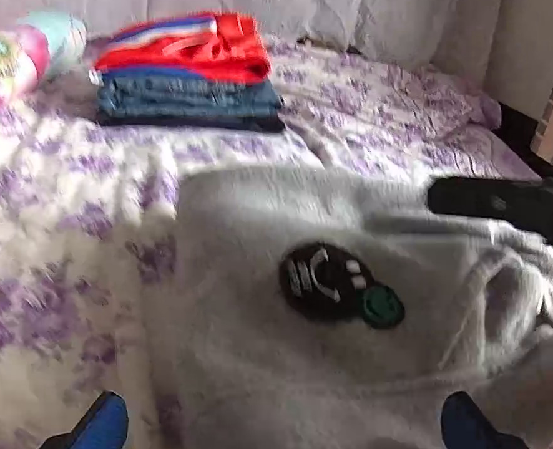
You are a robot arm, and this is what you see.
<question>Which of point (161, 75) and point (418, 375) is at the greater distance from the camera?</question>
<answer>Point (161, 75)</answer>
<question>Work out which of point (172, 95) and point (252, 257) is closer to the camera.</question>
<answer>Point (252, 257)</answer>
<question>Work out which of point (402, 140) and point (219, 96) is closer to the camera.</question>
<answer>Point (219, 96)</answer>
